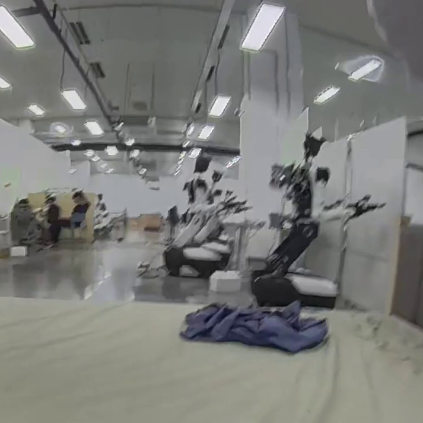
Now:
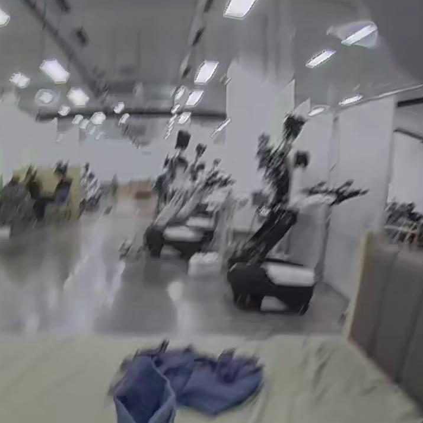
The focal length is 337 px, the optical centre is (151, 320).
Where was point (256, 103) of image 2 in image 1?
[267, 138]
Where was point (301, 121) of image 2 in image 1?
[320, 141]
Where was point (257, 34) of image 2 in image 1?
[269, 69]
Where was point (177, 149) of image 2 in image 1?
[196, 173]
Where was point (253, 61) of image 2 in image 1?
[265, 95]
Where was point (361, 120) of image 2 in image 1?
[374, 143]
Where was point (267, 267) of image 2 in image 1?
[291, 277]
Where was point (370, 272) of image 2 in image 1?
[407, 249]
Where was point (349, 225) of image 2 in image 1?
[366, 241]
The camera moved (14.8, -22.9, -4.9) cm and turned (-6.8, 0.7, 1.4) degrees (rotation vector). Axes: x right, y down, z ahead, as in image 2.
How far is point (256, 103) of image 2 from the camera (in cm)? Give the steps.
In image 1: (267, 138)
Lens distortion: too large to triangulate
Depth by eye ≈ 513.6 cm
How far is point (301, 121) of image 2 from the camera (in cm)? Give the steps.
In image 1: (320, 141)
Lens distortion: too large to triangulate
Depth by eye ≈ 217.2 cm
